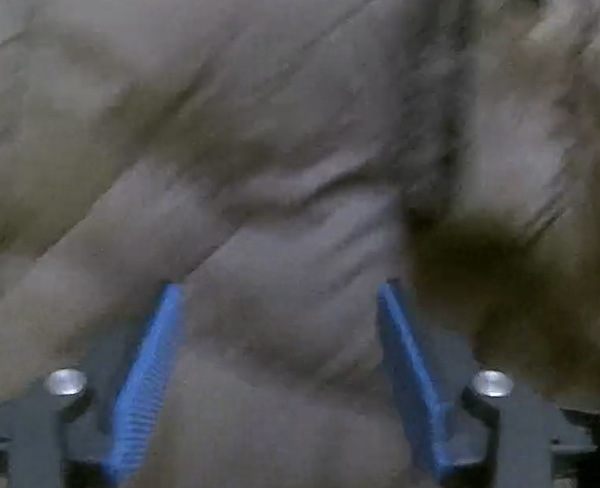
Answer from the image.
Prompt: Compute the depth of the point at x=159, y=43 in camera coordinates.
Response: 5.1 in

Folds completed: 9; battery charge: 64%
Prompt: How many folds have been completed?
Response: 9 folds

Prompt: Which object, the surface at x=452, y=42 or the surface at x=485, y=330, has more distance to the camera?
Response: The surface at x=485, y=330

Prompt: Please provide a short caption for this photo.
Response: Open gripper above crumpled cloth

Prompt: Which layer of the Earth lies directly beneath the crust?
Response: The mantle

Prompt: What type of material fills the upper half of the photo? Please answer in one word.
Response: Fabric

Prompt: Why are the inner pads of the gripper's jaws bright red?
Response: The inner pads of the gripper's jaws are blue, not red.

